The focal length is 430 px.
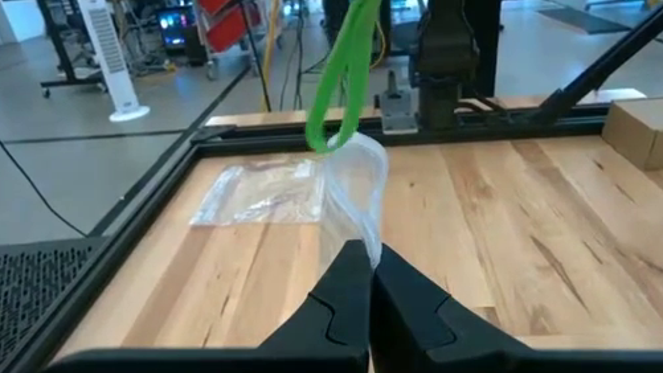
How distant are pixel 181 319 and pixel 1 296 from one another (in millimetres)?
469

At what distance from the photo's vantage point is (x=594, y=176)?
50.5 cm

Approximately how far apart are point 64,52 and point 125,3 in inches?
27.04

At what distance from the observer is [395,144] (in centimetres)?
62.9

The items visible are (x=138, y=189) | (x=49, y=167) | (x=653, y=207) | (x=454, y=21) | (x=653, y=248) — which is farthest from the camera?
(x=49, y=167)

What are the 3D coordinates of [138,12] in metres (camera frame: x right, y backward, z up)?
(-1.885, -4.163, 1.698)

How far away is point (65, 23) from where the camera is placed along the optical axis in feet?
12.66

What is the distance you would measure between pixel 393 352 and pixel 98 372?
0.175ft

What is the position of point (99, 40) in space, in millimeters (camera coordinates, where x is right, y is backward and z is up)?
(-1589, -2924, 1003)

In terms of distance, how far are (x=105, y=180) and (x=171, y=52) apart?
7.747 feet

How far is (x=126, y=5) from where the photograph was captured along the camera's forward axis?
3846mm

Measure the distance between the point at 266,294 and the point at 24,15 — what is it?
5896 millimetres

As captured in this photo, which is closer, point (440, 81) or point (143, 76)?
point (440, 81)

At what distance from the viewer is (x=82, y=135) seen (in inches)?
116.11

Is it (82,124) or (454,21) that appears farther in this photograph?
(82,124)

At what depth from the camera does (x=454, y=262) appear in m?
0.40

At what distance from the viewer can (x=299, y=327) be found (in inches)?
2.48

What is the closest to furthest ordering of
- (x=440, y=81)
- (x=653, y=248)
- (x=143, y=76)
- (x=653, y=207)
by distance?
(x=653, y=248) → (x=653, y=207) → (x=440, y=81) → (x=143, y=76)

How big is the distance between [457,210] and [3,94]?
195.89 inches

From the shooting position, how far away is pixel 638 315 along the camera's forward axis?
0.33 m

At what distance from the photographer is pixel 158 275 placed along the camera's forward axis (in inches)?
16.67

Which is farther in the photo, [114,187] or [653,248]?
[114,187]

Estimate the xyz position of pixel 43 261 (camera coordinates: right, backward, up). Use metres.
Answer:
(-0.488, -0.717, -0.126)
